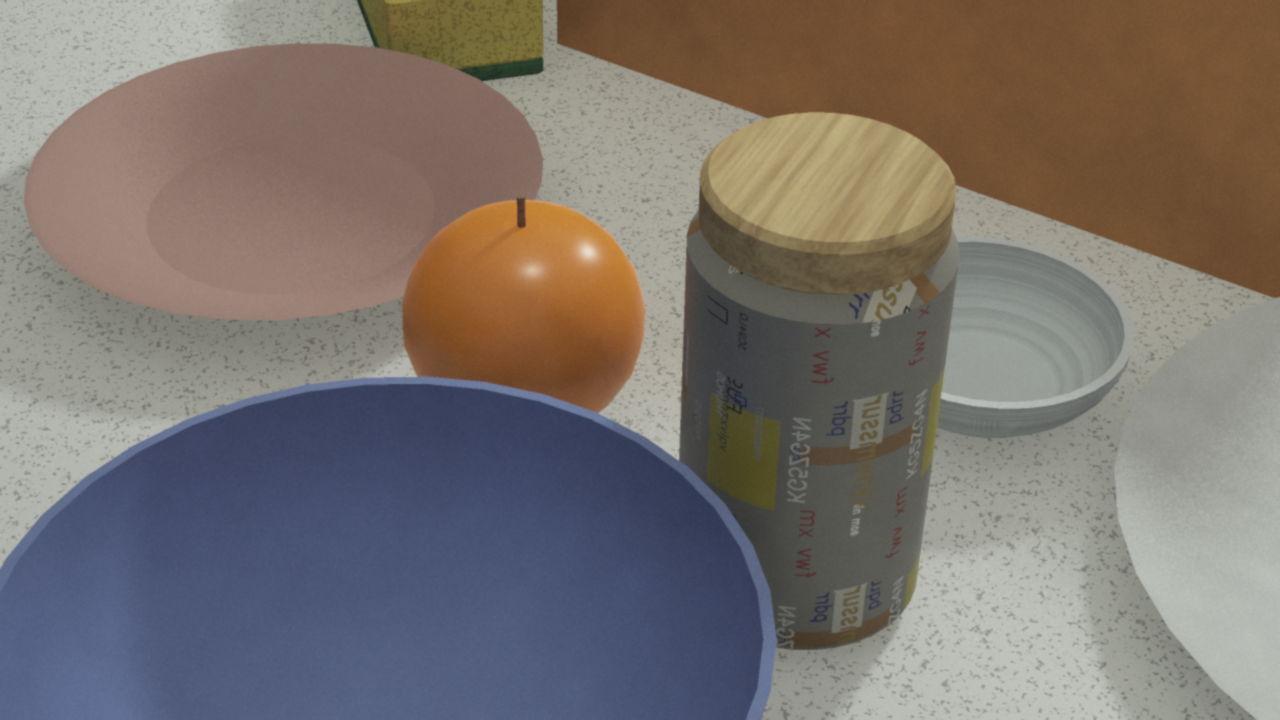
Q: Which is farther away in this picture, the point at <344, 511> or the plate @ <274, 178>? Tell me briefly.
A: The plate @ <274, 178>.
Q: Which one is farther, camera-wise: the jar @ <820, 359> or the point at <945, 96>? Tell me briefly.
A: I think the point at <945, 96>.
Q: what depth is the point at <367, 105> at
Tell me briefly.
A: The point at <367, 105> sits about 765 millimetres away.
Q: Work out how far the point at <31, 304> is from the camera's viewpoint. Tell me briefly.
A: The camera is 683 millimetres from the point at <31, 304>.
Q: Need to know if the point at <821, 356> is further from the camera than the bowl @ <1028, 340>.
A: nope
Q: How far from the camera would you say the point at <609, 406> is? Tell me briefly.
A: 645 millimetres from the camera.
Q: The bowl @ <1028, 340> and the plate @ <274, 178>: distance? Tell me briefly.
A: 268 millimetres
